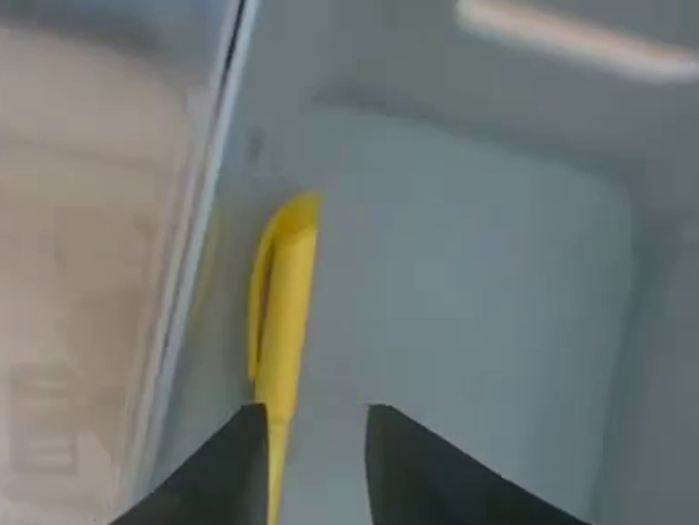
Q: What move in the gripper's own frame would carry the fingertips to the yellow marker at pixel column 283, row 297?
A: Left 6 mm, up 9 mm, forward 53 mm
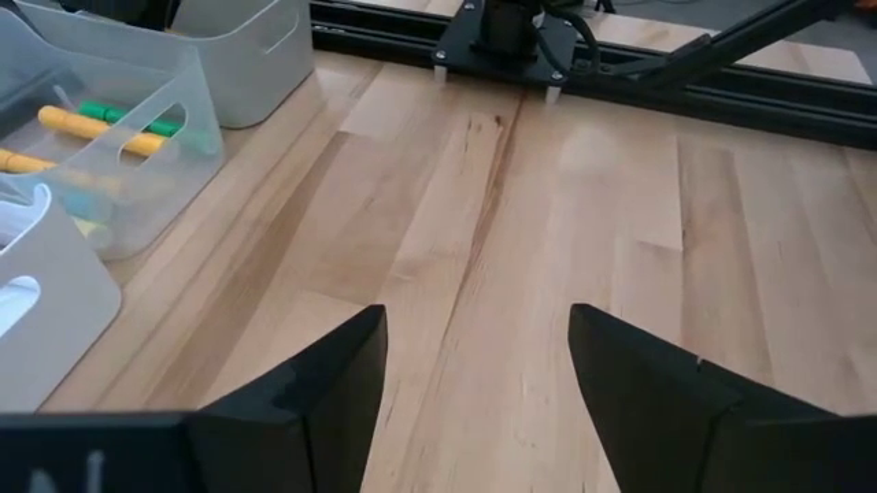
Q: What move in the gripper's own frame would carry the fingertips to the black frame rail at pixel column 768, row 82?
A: Right 282 mm, up 63 mm, forward 328 mm
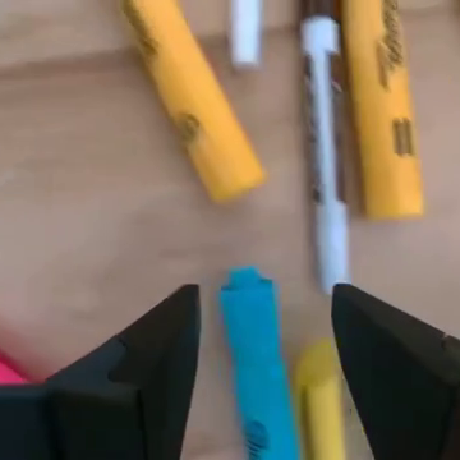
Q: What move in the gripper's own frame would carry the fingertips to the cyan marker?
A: Left 4 mm, down 24 mm, forward 12 mm
